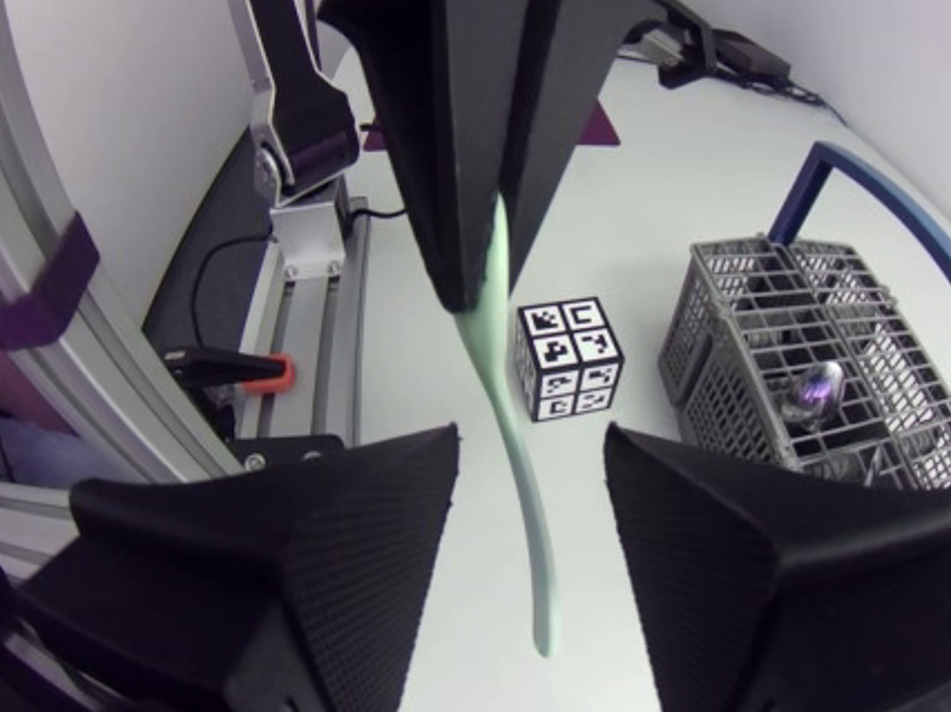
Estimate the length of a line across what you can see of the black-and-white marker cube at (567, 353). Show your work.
Real size ≈ 8.2 cm
Edges: (558, 302), (579, 414)
Apparent size = √((579 − 558)² + (414 − 302)²) = 114 px
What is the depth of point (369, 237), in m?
0.490
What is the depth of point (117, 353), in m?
0.114
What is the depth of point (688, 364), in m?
0.347
